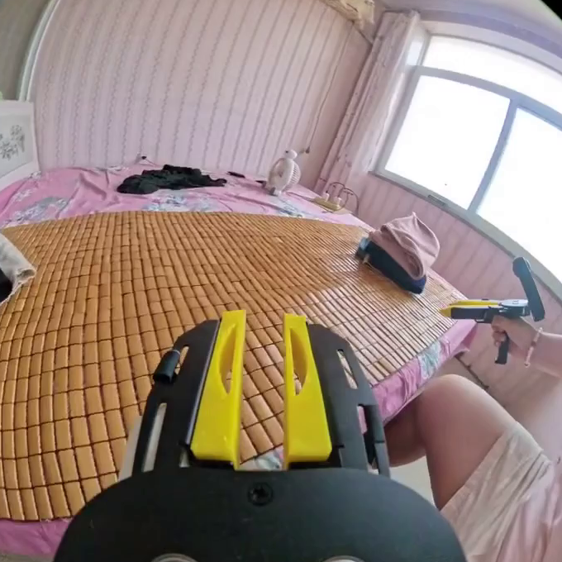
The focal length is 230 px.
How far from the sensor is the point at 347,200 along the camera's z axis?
8.211 ft

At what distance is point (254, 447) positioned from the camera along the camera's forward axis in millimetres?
278

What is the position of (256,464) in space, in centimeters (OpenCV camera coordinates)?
(-3.1, 25.2, 25.8)

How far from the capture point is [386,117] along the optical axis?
2137 millimetres

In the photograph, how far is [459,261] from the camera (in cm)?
178.8

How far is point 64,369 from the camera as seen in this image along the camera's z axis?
0.865ft

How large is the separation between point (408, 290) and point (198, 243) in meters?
0.894

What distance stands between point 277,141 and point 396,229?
189.5 cm

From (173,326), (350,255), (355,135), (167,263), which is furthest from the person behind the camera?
(355,135)

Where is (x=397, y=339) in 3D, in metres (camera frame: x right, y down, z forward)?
(0.347, 0.164, 0.633)

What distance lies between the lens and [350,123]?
7.786 ft

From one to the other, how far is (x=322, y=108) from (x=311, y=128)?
28.9 centimetres

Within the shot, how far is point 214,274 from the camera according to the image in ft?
2.055

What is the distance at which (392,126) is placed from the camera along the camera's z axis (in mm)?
2286

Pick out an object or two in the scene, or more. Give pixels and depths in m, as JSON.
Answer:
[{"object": "small fan", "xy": [284, 173], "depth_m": 1.623}]

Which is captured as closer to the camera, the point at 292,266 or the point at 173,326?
the point at 173,326

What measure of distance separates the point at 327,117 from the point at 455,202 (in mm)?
1686

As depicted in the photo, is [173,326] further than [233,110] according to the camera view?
No
